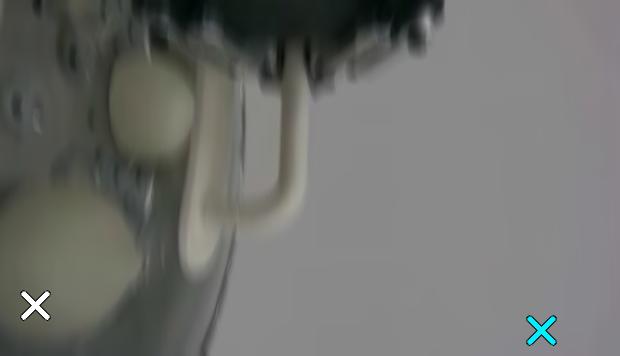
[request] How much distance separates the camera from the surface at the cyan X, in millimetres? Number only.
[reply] 488
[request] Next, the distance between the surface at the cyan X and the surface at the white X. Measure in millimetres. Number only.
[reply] 540
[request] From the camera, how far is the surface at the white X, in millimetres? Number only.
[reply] 167
